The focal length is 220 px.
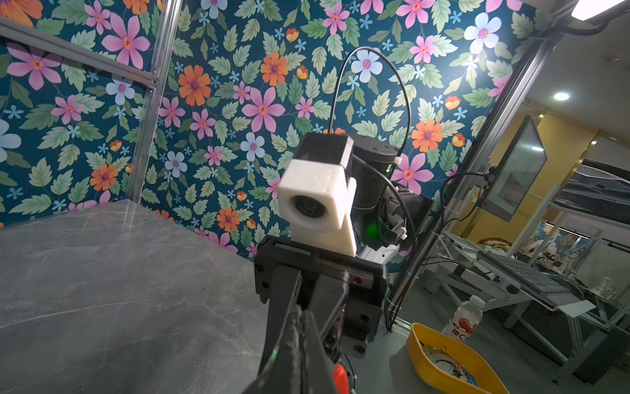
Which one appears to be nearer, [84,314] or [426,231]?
[84,314]

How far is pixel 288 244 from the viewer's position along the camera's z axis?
18.8 cm

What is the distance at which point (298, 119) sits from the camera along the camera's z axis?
70.2 centimetres

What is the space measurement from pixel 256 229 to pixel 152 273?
33.6 centimetres

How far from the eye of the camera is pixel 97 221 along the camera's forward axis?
2.067 feet

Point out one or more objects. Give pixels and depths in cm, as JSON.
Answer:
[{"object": "yellow tray", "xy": [417, 355], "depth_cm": 59.9}, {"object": "bottle", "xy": [465, 318], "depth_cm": 73.0}]

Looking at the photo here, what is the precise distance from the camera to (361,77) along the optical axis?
2.113ft

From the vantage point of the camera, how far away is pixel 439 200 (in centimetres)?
67.3

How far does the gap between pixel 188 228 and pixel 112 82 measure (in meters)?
0.481

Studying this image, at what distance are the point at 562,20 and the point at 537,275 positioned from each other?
1.824ft

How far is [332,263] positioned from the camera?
0.172 m

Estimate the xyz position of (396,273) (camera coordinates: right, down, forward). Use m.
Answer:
(0.315, 0.233, 0.733)

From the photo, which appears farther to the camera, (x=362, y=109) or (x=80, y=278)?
(x=362, y=109)

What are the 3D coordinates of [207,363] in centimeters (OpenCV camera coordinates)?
(-18.1, 29.3, 42.1)

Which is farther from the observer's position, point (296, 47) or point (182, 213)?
point (182, 213)

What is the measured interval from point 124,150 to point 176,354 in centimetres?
64.9

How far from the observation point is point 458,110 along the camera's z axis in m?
0.625

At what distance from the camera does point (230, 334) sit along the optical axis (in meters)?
0.493
